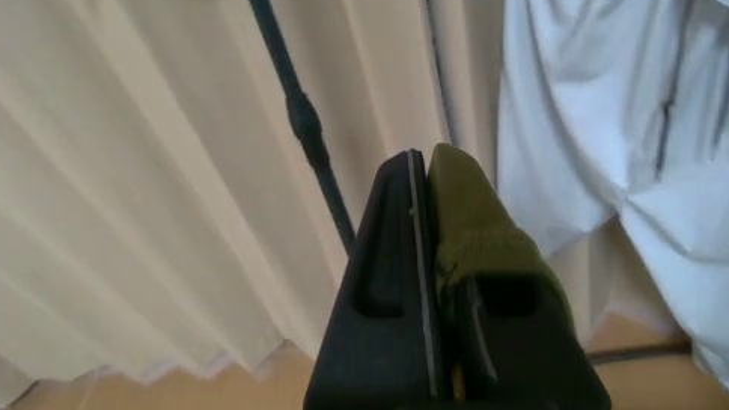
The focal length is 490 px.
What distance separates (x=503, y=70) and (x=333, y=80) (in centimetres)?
25.3

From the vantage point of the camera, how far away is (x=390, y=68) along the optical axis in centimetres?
72.5

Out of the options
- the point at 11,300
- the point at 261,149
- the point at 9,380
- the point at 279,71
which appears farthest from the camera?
the point at 9,380

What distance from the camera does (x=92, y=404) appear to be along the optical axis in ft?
4.57

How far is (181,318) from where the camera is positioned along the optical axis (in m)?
1.17

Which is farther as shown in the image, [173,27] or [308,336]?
[308,336]

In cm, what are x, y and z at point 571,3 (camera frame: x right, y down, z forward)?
(23.4, -22.8, 54.0)

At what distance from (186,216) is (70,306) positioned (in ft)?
1.37

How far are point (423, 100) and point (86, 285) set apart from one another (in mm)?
838

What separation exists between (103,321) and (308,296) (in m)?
0.50

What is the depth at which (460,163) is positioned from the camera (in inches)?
4.62

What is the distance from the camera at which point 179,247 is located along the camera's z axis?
3.309 feet

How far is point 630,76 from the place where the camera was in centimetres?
56.2

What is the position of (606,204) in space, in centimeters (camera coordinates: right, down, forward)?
(39.2, -0.2, 78.3)

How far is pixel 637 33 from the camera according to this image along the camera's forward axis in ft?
1.71

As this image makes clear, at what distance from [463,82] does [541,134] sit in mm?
141

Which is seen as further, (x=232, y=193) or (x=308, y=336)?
(x=308, y=336)

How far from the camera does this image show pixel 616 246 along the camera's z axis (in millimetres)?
977

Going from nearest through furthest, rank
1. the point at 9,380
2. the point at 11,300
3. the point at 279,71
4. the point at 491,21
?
the point at 279,71, the point at 491,21, the point at 11,300, the point at 9,380

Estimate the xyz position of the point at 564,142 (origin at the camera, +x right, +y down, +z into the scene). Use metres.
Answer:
(0.287, -0.091, 0.697)

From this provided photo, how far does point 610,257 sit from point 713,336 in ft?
1.09

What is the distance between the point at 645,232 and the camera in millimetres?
655
